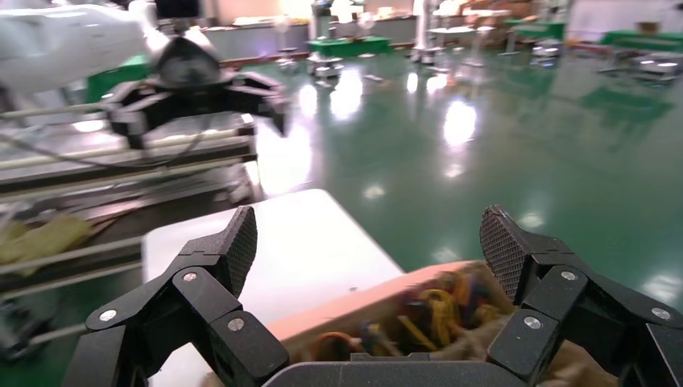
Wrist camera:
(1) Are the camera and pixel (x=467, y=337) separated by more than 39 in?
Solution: no
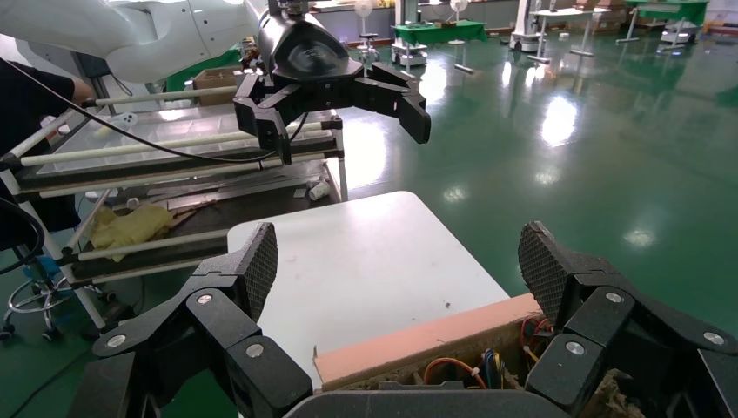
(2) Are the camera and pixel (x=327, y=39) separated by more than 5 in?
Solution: yes
